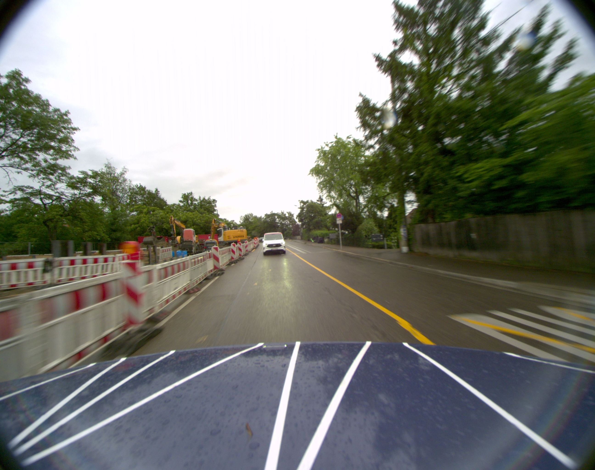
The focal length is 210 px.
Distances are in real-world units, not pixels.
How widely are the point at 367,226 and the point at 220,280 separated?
13926mm

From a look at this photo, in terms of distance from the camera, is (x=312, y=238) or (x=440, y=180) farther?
(x=312, y=238)

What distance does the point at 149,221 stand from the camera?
111ft

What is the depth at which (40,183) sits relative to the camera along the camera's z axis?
22.0m

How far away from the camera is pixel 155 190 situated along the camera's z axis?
39.5 meters

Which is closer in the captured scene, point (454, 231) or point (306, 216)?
point (454, 231)

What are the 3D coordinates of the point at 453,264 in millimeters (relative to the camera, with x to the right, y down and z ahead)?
(6438, 1103, 8677)

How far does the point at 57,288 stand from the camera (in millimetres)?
7735

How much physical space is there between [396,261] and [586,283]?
5665mm

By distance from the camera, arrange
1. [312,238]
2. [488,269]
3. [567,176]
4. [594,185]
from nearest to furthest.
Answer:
[567,176]
[594,185]
[488,269]
[312,238]

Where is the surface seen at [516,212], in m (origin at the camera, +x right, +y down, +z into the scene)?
(7.27, -0.83, 6.97)

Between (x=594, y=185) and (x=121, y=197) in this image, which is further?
(x=121, y=197)

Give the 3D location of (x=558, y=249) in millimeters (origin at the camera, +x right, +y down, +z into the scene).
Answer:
(7316, 337, 5886)

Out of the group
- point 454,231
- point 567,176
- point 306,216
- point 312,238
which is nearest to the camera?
point 567,176

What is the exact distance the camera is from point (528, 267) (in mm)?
6599

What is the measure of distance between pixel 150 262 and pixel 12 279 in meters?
7.82

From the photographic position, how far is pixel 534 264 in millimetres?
6448

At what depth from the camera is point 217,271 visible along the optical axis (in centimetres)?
924

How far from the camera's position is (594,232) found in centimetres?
524

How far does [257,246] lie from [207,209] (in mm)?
29253

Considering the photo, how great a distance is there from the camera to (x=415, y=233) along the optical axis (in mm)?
11417

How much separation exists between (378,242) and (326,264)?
8.96 meters

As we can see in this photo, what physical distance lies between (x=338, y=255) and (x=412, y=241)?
16.8 feet
